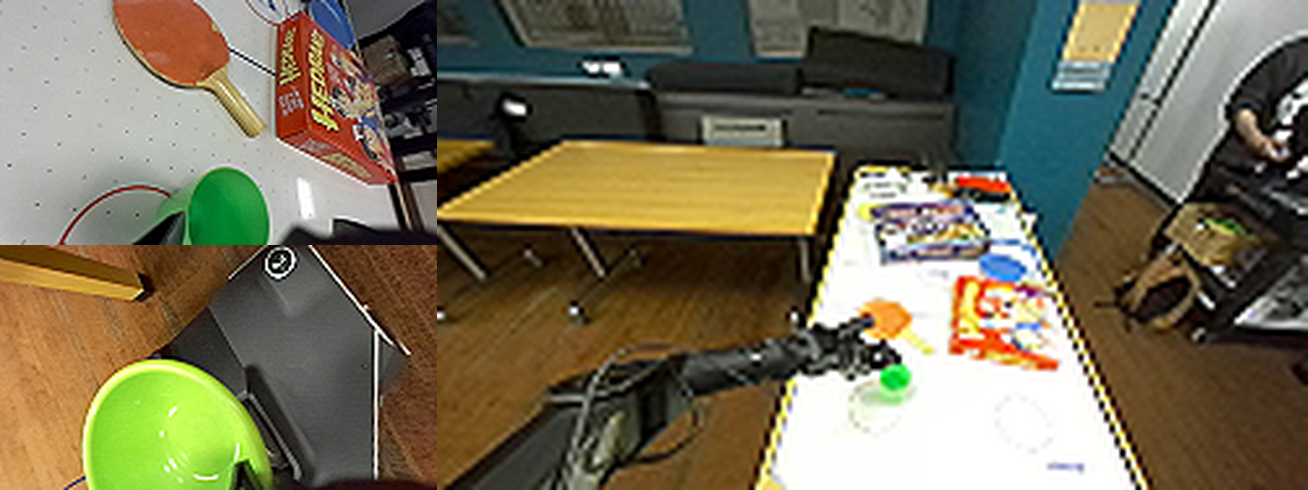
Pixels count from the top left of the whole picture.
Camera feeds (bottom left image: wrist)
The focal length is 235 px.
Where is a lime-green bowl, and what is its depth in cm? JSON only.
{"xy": [170, 428], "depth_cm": 16.6}
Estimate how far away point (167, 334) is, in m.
0.92
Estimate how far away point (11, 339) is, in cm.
162.2
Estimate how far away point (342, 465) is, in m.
0.38
